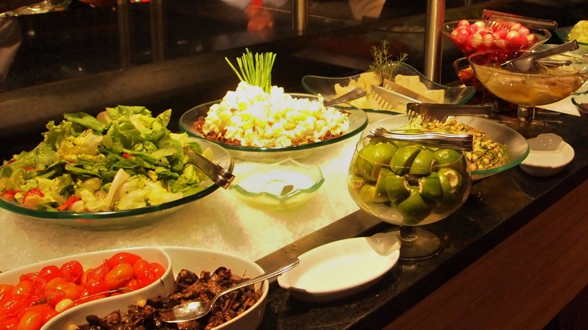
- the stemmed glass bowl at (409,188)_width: 0.17 meters
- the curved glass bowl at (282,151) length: 0.35 meters
